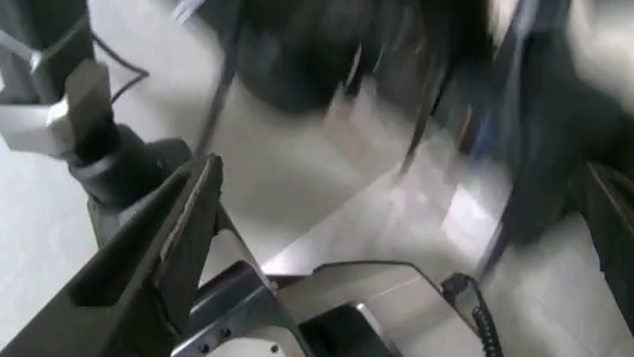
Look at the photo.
- Report the depth value at the surface at x=512, y=350. Answer in a sentence.
- The distance from the camera to the surface at x=512, y=350 is 74.5 cm.
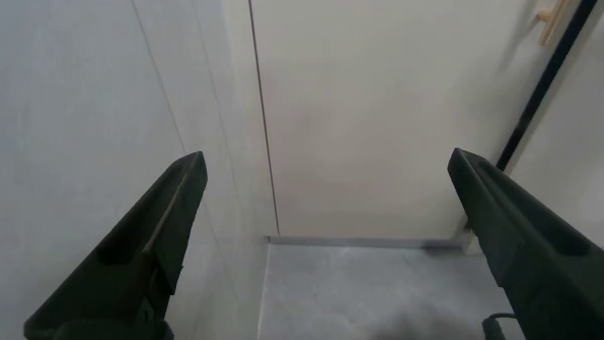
- Report the depth value at the surface at x=271, y=312. Answer in a sentence.
- The distance from the camera to the surface at x=271, y=312 is 70.9 cm.
